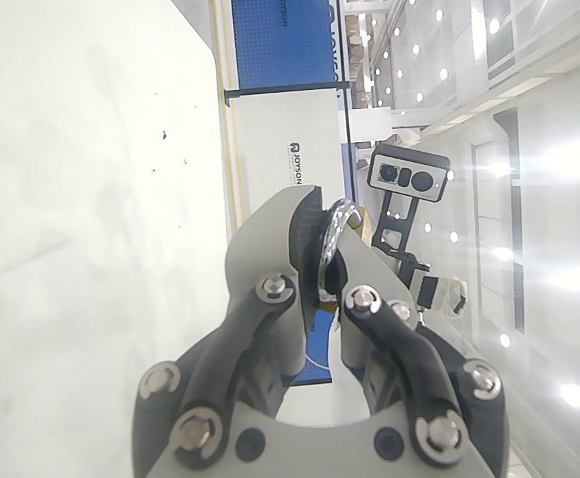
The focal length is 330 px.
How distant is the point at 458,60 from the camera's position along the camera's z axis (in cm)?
442.6

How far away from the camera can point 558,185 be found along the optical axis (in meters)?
3.152

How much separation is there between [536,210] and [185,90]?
168.99 inches

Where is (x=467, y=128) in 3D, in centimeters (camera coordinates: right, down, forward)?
(274.1, -170.3, 468.9)

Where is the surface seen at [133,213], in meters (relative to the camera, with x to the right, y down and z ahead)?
(-0.168, -0.028, 0.371)

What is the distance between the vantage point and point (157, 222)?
42.4 cm

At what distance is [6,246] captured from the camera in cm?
22.1

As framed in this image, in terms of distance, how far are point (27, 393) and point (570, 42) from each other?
413.6 cm

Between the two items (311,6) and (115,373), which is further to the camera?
(311,6)

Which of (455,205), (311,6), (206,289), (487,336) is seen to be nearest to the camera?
(206,289)

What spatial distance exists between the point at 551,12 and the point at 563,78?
2.427 feet

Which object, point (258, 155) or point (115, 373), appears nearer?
point (115, 373)

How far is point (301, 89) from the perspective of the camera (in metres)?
3.065

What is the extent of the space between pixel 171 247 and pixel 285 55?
3.115 m

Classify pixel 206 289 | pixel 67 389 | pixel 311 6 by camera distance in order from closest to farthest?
pixel 67 389 → pixel 206 289 → pixel 311 6

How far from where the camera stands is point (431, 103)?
548.9cm

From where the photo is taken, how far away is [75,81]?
283 millimetres

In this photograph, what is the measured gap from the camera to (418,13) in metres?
5.225

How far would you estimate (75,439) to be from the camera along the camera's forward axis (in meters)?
0.271

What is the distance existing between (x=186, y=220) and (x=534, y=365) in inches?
192.90

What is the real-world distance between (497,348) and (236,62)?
5.071 meters

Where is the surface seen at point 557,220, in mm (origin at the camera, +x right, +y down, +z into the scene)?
(2920, -184, 3216)

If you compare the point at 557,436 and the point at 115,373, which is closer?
the point at 115,373
